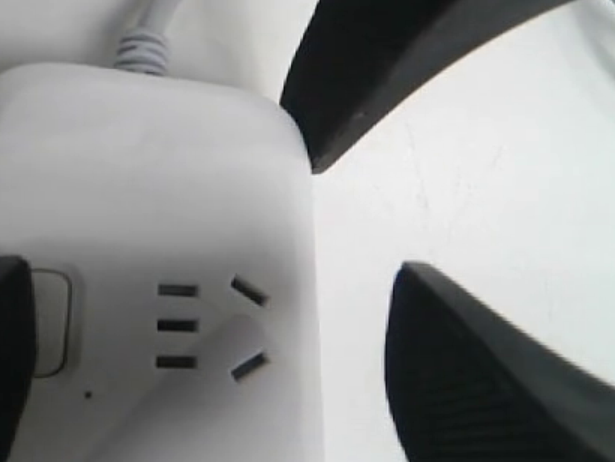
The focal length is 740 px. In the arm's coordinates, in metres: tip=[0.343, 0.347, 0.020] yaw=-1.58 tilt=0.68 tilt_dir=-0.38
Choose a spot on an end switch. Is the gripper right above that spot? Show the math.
End switch: pixel (56, 320)
Where the gripper would land: (182, 352)
Gap right in the image ≈ -0.024 m
Gap up in the image ≈ 0.006 m
Image right, in the arm's axes = (cos(yaw), sin(yaw)) = (cos(-1.58), sin(-1.58)) = (-0.009, -1.000)
Image up, in the arm's axes = (-sin(yaw), cos(yaw)) = (1.000, -0.009)
Move = gap right * image right + gap up * image up = -0.024 * (-0.009, -1.000) + 0.006 * (1.000, -0.009) = (0.006, 0.024) m
Goal = tip + move = (0.343, 0.347) + (0.006, 0.024) = (0.349, 0.371) m
Length of the move = sqrt(0.006^2 + 0.024^2) = 0.025 m
Lined up (within 0.02 m)? 0.025 >= 0.02, so no
